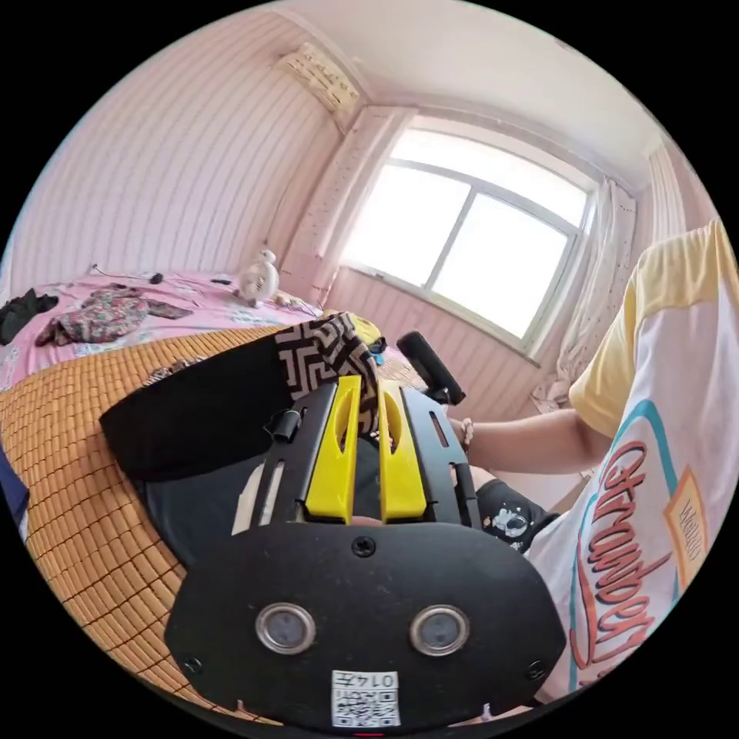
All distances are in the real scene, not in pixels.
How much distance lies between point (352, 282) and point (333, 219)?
0.584m

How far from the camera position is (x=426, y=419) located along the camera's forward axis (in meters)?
0.092

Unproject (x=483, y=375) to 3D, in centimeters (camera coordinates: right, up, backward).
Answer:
(86.7, 0.0, -158.5)

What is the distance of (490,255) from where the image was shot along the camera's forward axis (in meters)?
1.464

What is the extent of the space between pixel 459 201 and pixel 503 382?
1.581 metres

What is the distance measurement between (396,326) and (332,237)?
939 millimetres

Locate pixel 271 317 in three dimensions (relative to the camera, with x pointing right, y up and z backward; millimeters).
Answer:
(-489, 276, -950)

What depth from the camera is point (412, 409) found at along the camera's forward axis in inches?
3.81

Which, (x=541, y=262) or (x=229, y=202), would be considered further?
(x=541, y=262)

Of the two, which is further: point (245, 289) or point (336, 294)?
point (336, 294)

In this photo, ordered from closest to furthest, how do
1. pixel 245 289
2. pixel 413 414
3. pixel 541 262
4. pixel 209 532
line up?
pixel 413 414 → pixel 209 532 → pixel 245 289 → pixel 541 262

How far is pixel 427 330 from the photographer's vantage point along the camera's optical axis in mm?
1658

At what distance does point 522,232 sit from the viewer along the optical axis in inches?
51.81

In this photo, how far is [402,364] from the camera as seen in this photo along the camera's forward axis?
109.1cm

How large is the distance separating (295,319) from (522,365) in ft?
5.332

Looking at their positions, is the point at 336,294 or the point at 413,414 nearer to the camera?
the point at 413,414

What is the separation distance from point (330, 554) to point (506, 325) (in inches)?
76.24

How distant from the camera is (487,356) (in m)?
1.544

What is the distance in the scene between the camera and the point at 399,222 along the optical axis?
1.629 metres

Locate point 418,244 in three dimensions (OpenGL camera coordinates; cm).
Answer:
(38.6, 111.9, -163.7)

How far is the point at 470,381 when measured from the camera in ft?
5.345

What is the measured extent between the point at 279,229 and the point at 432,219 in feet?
4.428

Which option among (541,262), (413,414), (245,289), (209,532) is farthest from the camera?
(541,262)
